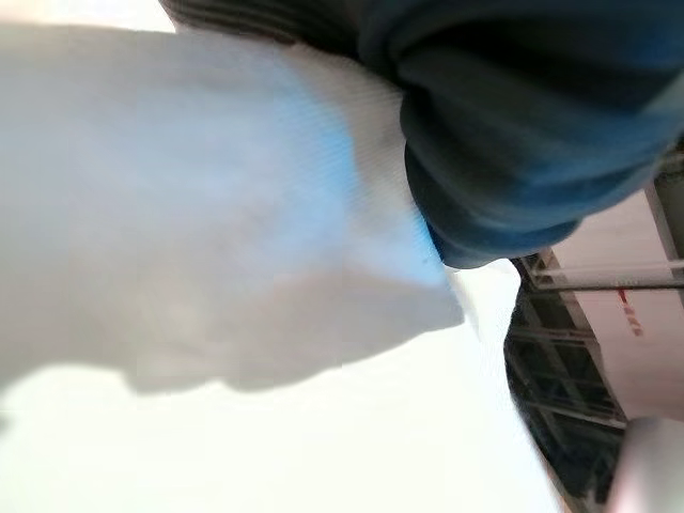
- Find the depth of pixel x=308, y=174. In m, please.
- 0.077 metres.
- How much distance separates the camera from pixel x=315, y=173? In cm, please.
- The depth is 7.6 centimetres.
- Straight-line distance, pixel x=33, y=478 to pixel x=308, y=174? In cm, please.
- The distance is about 7.9 centimetres.
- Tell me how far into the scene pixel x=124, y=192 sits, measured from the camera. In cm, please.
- Maybe 7.4 centimetres.
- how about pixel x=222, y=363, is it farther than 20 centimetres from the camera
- No
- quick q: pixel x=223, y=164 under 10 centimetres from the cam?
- Yes
